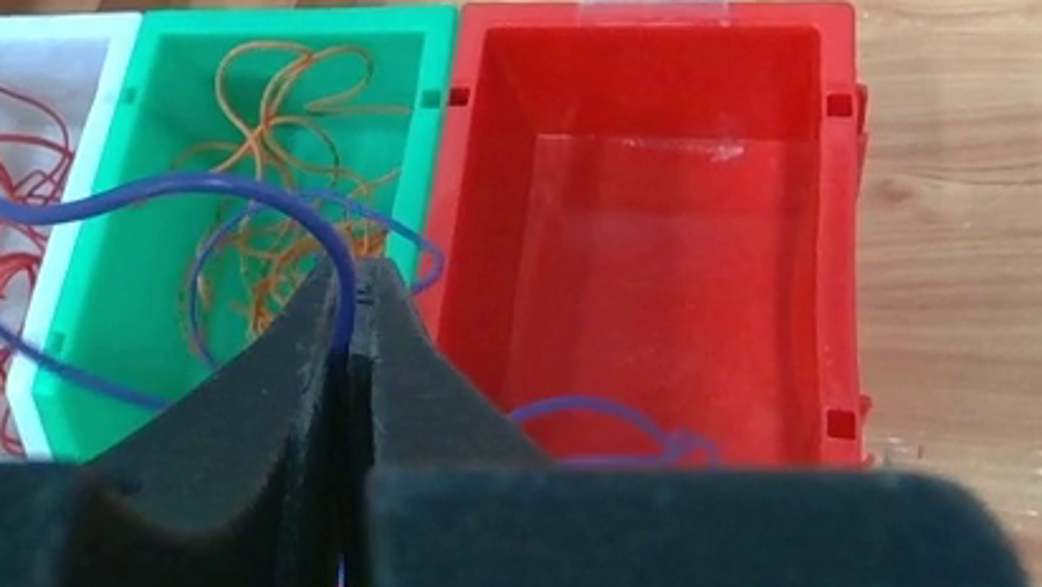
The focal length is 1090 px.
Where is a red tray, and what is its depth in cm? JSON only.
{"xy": [653, 137], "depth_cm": 39.4}
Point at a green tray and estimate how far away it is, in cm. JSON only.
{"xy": [117, 332], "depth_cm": 36.8}
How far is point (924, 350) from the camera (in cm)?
34.1
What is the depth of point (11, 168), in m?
0.477
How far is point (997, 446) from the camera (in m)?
0.323
